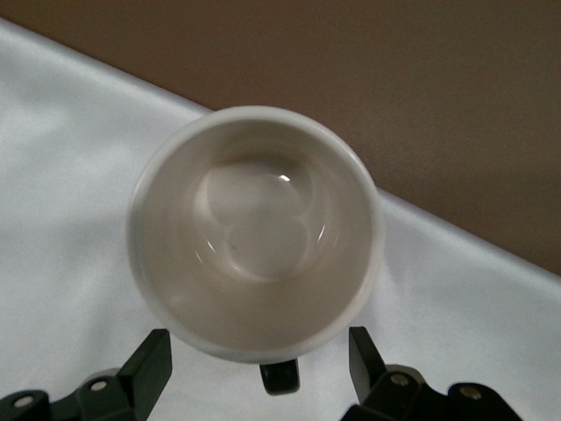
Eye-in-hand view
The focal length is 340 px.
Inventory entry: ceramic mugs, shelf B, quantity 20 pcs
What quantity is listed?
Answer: 20 pcs
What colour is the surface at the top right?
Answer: Brown
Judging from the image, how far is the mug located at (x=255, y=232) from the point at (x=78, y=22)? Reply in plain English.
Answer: From the mug located at (x=255, y=232) to the point at (x=78, y=22) it is 16.3 centimetres.
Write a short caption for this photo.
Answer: An empty white mug with a dark handle seen from above, between the jaws of a black gripper.
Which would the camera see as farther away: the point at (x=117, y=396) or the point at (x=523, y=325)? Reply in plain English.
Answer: Of the point at (x=117, y=396) and the point at (x=523, y=325), the more remote from the camera is the point at (x=523, y=325).
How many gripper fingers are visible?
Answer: Two
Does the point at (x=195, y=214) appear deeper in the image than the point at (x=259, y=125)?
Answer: Yes
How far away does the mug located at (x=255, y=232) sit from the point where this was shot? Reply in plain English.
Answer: Judging by eye, the mug located at (x=255, y=232) is 20.7 centimetres from the camera.
